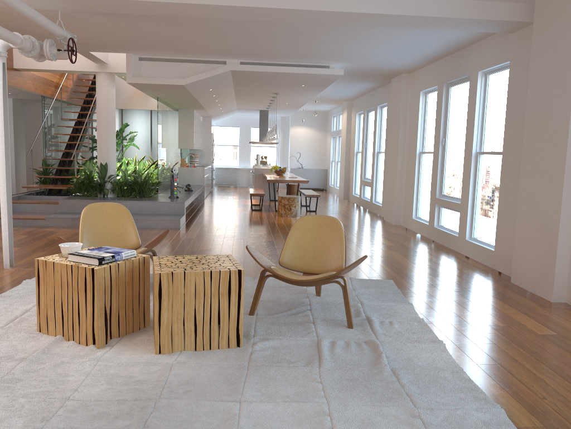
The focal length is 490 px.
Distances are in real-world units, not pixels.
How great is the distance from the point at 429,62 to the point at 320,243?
479 centimetres

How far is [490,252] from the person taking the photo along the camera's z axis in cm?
579

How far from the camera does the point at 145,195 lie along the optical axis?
9008 mm

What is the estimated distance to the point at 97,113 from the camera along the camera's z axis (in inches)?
348

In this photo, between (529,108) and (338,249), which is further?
(529,108)

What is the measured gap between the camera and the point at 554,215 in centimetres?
442

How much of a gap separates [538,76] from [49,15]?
521 cm

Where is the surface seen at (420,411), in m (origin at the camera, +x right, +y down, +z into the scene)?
(0.66, 0.97, 2.43)

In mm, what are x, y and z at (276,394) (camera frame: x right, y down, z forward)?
(-45, 943, 2593)

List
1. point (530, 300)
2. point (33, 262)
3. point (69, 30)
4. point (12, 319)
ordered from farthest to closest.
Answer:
point (69, 30) > point (33, 262) > point (530, 300) > point (12, 319)

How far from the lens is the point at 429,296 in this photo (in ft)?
14.8

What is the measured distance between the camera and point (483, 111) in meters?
6.23

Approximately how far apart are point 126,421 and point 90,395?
0.34 metres

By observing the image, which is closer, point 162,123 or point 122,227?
point 122,227

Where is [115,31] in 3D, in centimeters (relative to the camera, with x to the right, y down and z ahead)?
(-212, -229, 618)

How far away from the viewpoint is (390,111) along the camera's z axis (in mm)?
9458

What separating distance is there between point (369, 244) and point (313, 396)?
15.0 feet

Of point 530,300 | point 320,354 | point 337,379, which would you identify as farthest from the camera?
point 530,300

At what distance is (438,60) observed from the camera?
7434 mm

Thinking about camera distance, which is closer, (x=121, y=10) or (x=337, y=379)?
(x=337, y=379)

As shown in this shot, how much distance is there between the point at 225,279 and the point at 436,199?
5.12 m

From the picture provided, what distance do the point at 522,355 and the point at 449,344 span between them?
46 centimetres

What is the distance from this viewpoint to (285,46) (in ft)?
22.2
